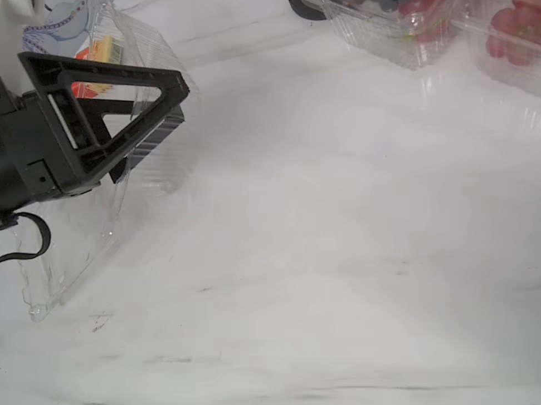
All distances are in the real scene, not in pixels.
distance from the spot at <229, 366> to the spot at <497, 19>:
287 mm
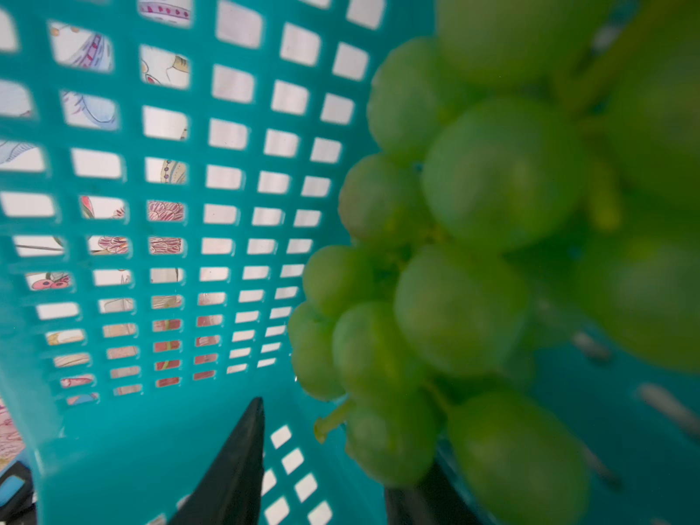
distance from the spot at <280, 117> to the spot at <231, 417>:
120 mm
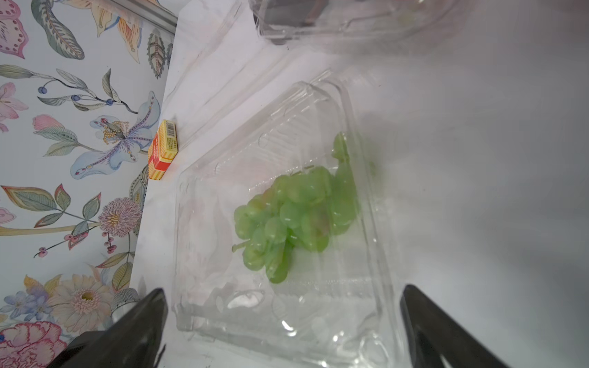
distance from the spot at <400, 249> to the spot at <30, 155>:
633 mm
